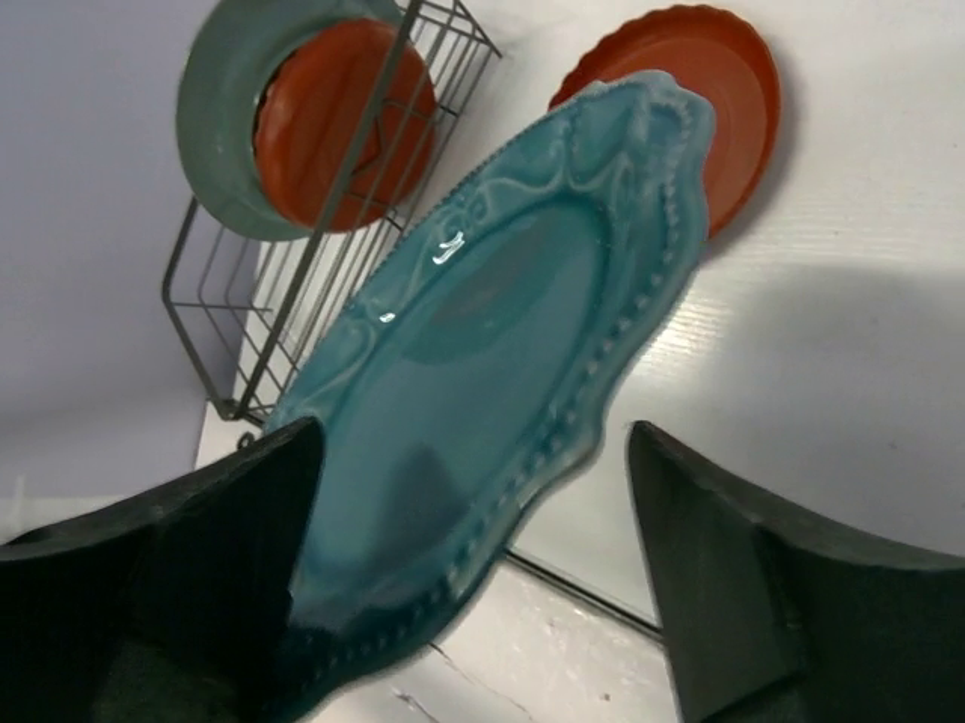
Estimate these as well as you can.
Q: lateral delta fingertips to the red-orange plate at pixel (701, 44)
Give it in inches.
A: 5.3 in right.
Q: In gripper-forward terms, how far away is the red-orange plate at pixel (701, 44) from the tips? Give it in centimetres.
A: 31.1 cm.
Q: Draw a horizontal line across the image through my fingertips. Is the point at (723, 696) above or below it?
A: Below.
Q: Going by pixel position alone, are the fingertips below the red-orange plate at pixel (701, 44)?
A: Yes.
